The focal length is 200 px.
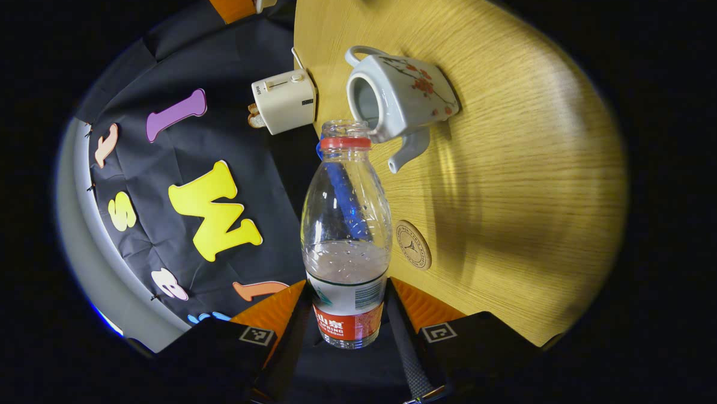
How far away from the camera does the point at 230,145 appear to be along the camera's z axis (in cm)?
48.3

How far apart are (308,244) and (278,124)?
0.42m

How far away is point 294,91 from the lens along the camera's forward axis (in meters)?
0.33

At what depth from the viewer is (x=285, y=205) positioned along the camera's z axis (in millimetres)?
567

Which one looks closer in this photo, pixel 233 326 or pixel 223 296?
pixel 233 326

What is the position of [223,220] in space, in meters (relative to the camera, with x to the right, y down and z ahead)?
(-0.459, 0.072, 0.528)

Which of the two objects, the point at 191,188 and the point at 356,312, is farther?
the point at 191,188

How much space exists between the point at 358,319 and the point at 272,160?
0.55 metres

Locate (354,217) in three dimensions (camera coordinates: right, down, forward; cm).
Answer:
(-0.2, 1.0, 10.1)

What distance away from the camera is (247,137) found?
0.49 meters

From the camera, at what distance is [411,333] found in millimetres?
71

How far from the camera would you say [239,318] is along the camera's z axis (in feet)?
0.24

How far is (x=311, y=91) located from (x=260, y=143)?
0.905 feet

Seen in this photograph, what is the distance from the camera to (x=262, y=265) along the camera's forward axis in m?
0.59

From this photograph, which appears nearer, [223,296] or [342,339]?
[342,339]

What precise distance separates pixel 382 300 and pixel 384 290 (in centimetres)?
1.2

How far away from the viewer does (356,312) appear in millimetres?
109
